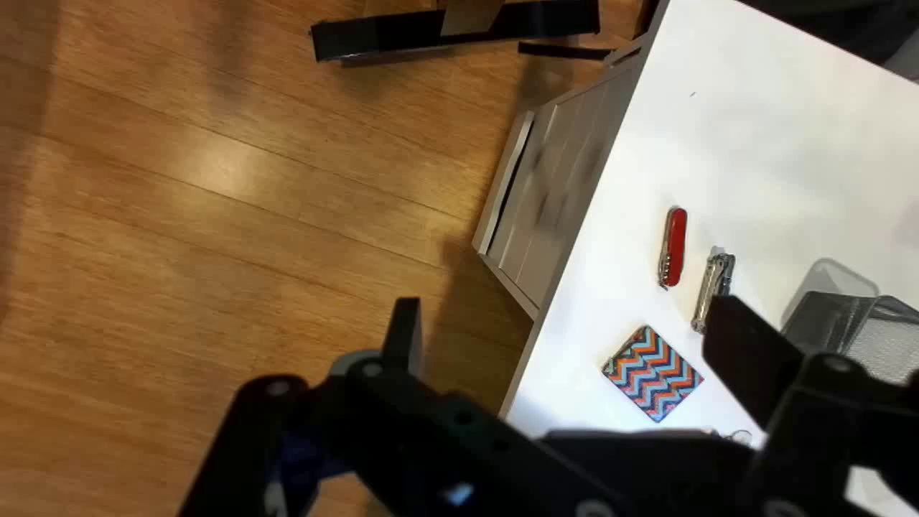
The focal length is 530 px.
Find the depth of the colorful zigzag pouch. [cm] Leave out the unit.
62.4

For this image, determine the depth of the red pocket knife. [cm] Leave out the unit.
60.1

